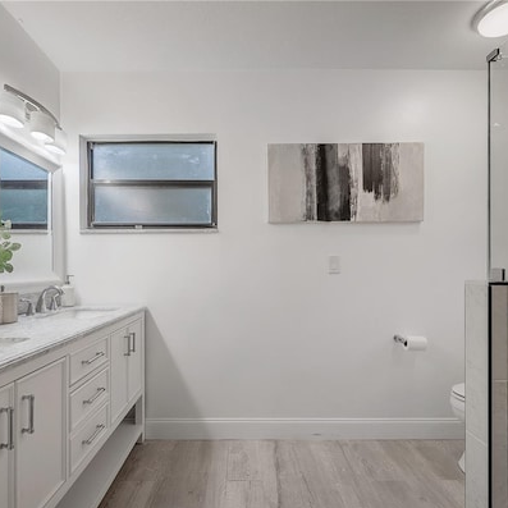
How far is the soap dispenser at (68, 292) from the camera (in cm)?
229.5
